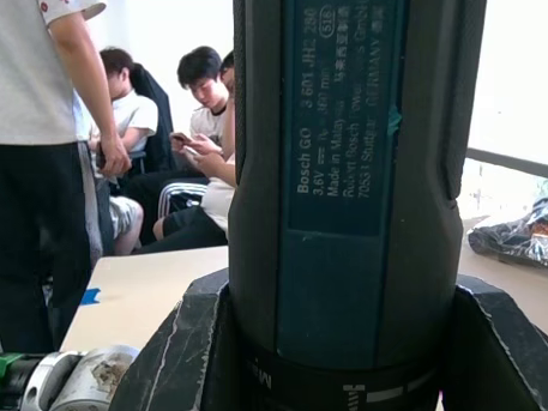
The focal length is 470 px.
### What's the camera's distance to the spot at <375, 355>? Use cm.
7 centimeters.

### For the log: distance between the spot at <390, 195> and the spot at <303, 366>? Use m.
The distance is about 0.03 meters.

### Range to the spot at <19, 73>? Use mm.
Around 1136 millimeters.

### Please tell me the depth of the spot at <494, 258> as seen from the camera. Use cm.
It's roughly 61 centimeters from the lens.

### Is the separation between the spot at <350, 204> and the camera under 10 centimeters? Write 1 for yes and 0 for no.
1

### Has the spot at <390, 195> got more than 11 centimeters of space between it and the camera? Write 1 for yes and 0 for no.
0

